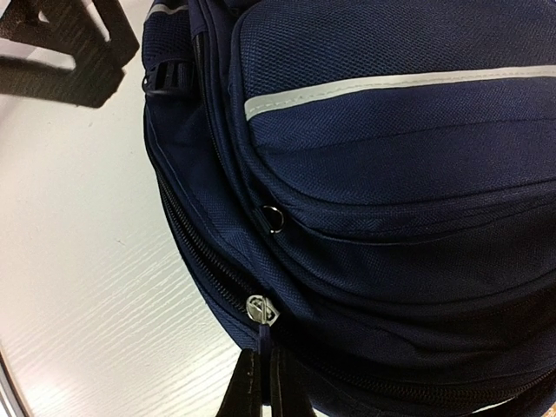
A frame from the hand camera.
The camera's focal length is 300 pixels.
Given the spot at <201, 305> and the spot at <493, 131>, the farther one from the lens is the spot at <201, 305>.
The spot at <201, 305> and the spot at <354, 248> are 13 cm apart.
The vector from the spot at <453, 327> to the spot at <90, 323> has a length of 24 cm.
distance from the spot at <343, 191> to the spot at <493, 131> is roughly 6 cm
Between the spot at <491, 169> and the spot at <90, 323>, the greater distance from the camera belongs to the spot at <90, 323>.
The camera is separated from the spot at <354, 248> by 10 cm.
